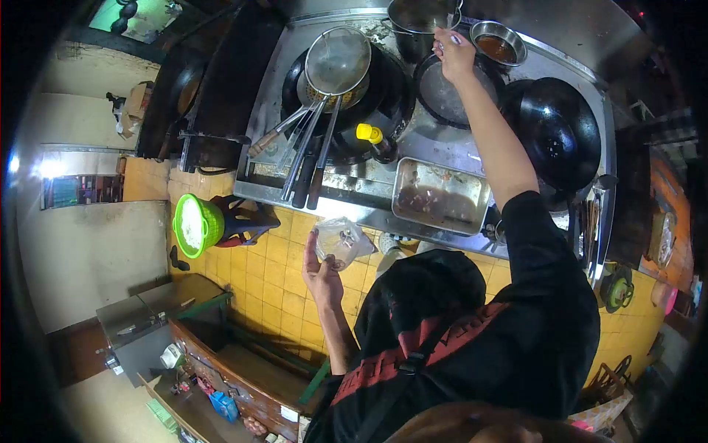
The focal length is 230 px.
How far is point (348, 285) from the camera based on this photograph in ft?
4.89

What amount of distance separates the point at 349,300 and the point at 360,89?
4.238 feet

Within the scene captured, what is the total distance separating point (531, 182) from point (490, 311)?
20.8 cm

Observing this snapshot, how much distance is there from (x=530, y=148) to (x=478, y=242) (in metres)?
0.33

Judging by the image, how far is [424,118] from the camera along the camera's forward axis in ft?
2.15

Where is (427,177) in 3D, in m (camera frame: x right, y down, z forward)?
(0.199, -0.138, 0.660)

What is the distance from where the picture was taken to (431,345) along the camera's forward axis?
0.24m

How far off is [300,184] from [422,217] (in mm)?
364

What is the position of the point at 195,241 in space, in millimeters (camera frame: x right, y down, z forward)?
(-993, 110, 1092)

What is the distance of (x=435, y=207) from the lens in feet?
2.21

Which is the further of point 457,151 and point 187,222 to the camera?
point 187,222

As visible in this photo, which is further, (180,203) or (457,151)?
(180,203)

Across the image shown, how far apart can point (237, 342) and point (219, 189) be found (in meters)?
1.38

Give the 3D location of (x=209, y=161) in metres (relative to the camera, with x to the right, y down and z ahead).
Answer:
(-0.541, -0.220, 0.658)

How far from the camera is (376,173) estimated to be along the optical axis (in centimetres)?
70.6

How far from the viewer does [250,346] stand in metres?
1.65

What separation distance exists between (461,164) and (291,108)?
56.8 cm

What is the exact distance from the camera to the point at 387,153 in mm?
520

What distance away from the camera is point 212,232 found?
103.6 centimetres

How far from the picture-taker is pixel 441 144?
2.136 ft
